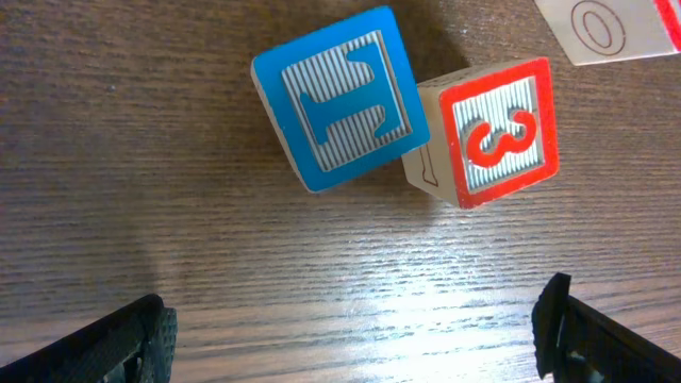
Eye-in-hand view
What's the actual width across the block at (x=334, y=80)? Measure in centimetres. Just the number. 3.1
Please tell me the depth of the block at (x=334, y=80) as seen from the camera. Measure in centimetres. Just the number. 7.0
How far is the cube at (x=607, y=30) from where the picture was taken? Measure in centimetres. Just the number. 9.7
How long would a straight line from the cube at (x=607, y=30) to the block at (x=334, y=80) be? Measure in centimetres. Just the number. 8.5
